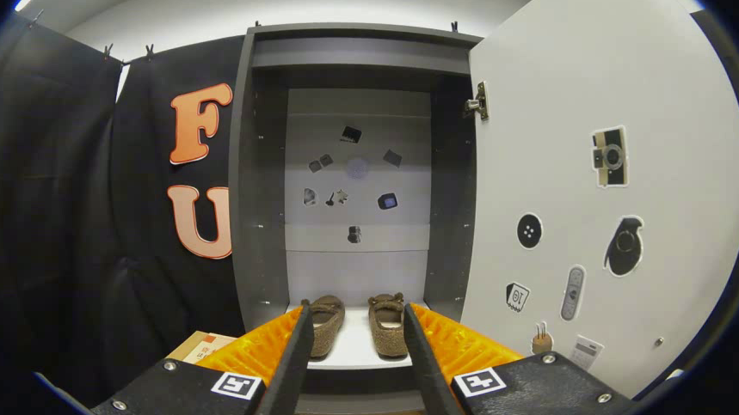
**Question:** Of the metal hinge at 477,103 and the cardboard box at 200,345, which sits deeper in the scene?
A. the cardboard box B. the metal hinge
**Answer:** A

